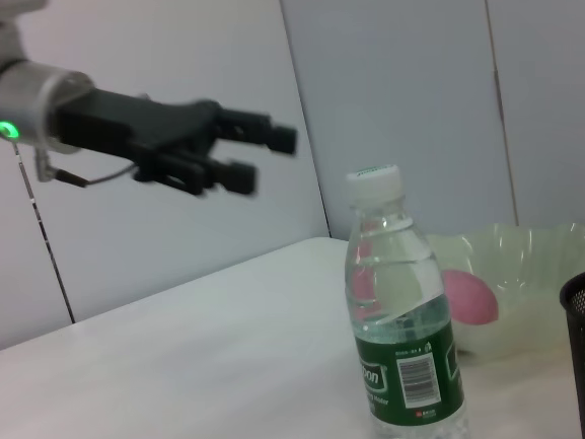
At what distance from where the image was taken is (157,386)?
1.829 feet

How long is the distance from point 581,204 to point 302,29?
48.6 centimetres

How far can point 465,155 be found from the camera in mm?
671

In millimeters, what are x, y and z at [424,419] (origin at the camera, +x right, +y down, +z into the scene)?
(76, 115, 355)

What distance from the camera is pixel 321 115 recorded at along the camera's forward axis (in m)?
0.91

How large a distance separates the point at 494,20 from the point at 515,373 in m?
0.33

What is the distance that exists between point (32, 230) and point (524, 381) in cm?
62.3

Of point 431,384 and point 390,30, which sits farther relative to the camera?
point 390,30

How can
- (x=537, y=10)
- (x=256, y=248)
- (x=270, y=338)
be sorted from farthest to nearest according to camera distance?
1. (x=256, y=248)
2. (x=270, y=338)
3. (x=537, y=10)

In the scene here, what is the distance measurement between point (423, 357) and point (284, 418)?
0.15m

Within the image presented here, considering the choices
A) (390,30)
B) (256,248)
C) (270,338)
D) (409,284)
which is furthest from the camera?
(256,248)

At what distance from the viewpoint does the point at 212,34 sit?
87.5cm

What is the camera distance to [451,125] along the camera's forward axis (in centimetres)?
67.6

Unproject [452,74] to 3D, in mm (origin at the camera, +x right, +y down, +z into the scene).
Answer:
(170, -154, 653)

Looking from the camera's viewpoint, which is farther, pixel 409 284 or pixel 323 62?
pixel 323 62

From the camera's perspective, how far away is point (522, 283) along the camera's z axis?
1.884ft

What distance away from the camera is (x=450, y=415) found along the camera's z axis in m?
0.36

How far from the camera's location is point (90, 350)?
27.26 inches

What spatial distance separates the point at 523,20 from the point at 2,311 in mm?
687

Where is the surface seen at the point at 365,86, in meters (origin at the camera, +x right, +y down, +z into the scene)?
(0.095, -0.172, 0.796)

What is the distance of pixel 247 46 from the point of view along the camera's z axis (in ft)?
2.96

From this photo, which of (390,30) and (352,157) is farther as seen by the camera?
(352,157)

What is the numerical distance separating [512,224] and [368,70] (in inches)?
10.76
